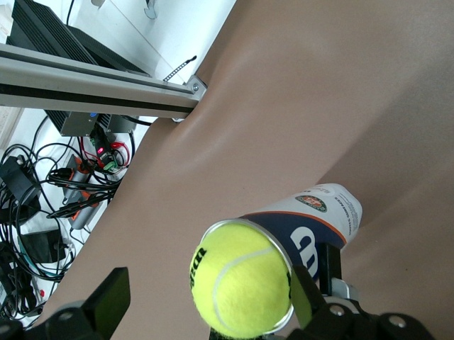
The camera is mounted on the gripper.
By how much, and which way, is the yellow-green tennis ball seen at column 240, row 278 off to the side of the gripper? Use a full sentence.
The lateral offset of the yellow-green tennis ball seen at column 240, row 278 from the gripper fingertips is 1.7 cm right.
